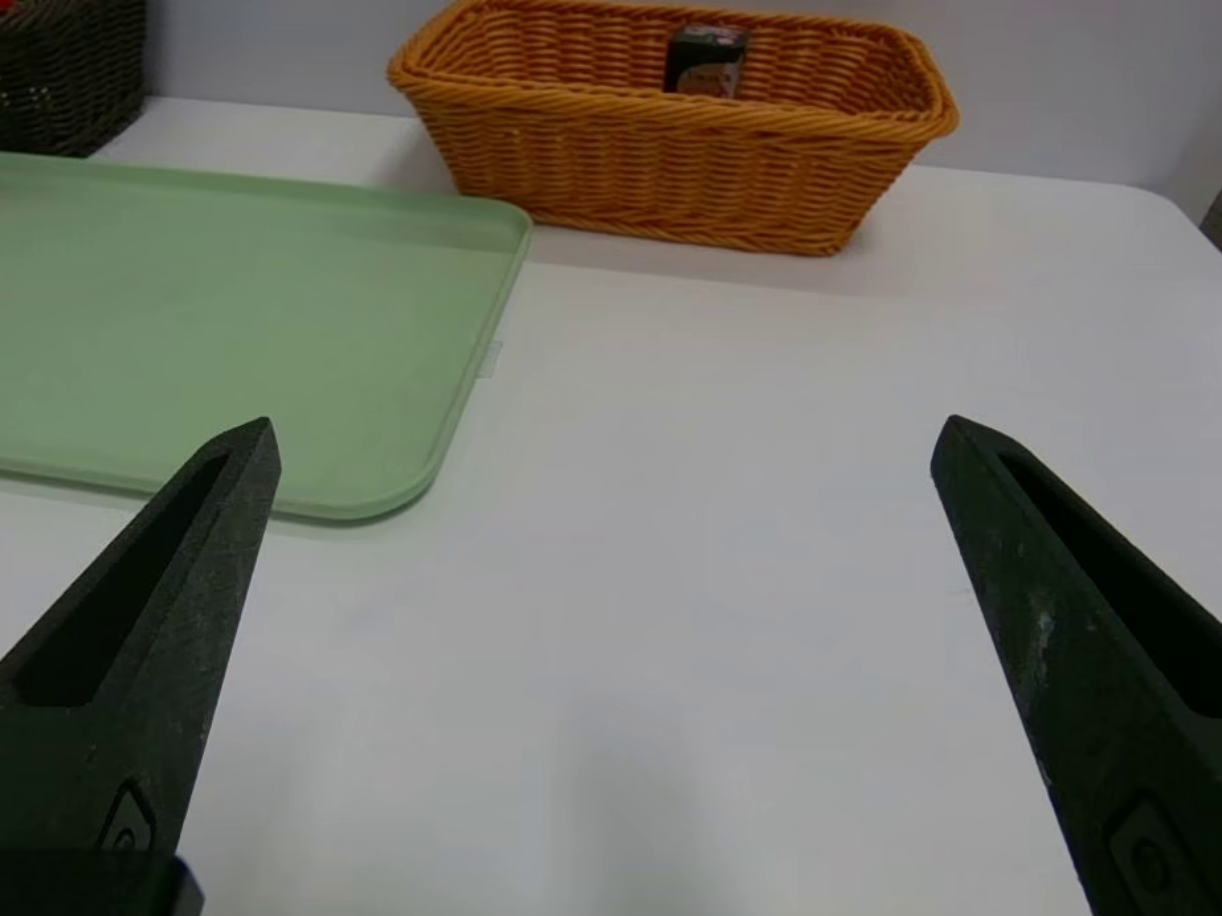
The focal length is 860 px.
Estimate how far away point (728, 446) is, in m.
0.353
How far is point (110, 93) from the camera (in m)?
0.580
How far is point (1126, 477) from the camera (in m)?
0.347
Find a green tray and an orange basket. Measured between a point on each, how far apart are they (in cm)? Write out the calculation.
Green tray: at (41, 315), depth ≈ 41.3 cm
Orange basket: at (753, 174), depth ≈ 44.3 cm
Offset across the image ≈ 36.1 cm
Depth offset = 44.3 - 41.3 = 3.0 cm
Straight-line distance = √(offset across the image² + depth offset²) = √(36.1² + 3.0²) = 36.2 cm
